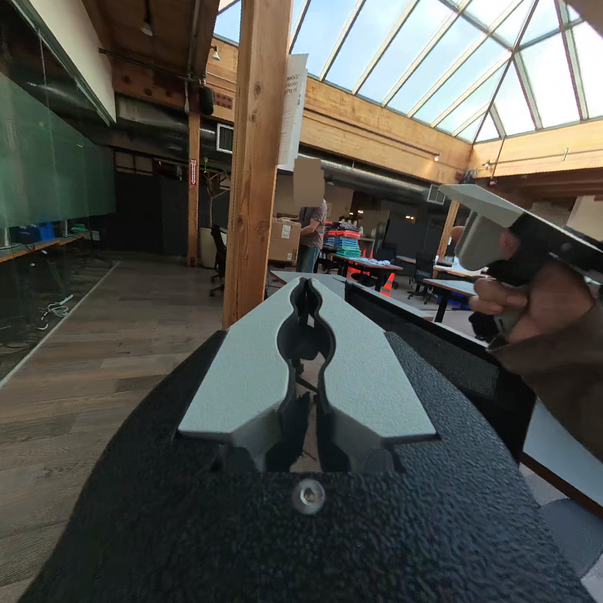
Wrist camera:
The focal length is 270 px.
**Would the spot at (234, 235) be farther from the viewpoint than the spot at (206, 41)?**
No.

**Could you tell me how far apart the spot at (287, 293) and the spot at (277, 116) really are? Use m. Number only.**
1.37

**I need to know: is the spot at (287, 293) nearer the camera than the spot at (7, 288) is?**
Yes.

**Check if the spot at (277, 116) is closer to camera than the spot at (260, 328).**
No.

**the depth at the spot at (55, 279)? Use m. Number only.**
2.73

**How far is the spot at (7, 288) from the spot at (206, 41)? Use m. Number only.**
3.59

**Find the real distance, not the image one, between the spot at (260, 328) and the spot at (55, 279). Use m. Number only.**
3.57

